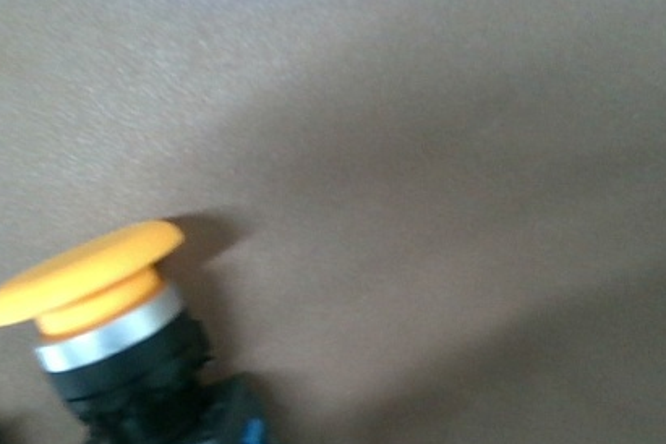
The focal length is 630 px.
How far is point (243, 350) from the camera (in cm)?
14.2
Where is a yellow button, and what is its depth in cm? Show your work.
Position in the image: (93, 284)
Endpoints: (5, 325), (179, 244)
Size in the image = sqrt((179 - 5)**2 + (325 - 244)**2) = 192 px
Real size ~ 3.4 cm
Depth = focal length * real size / size in the image = 630 * 3.4 / 192 = 11.2 cm
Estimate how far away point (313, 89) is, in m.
0.128
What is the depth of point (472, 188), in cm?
12.8
